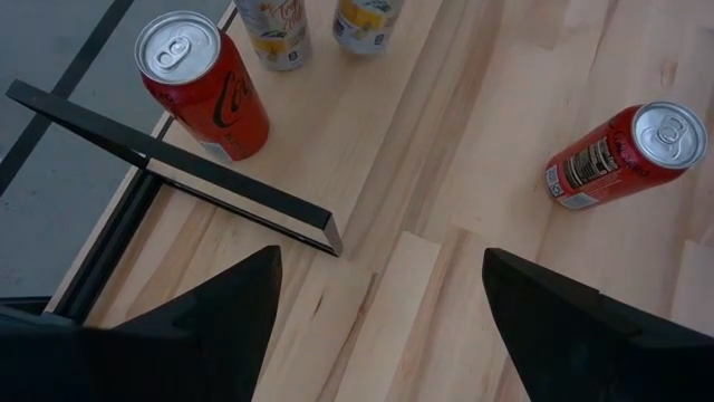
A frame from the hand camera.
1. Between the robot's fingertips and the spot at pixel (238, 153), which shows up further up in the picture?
the spot at pixel (238, 153)
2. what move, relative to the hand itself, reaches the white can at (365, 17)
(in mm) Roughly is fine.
6 mm left / 99 mm up / 236 mm forward
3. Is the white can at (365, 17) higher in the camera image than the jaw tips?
yes
